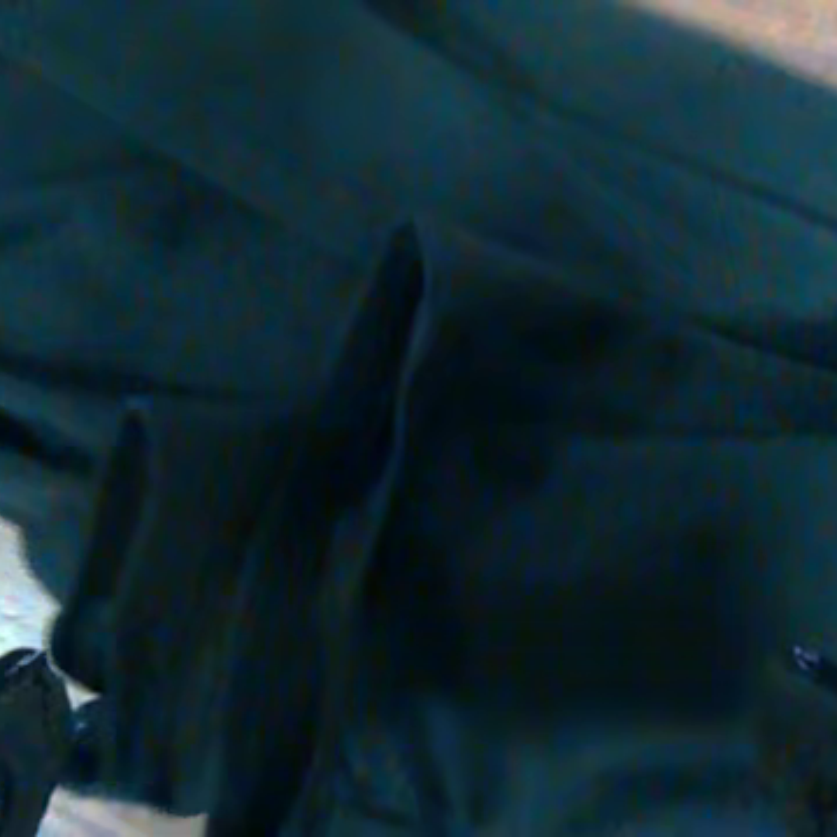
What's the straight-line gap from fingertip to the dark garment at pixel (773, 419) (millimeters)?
Something like 113 millimeters.
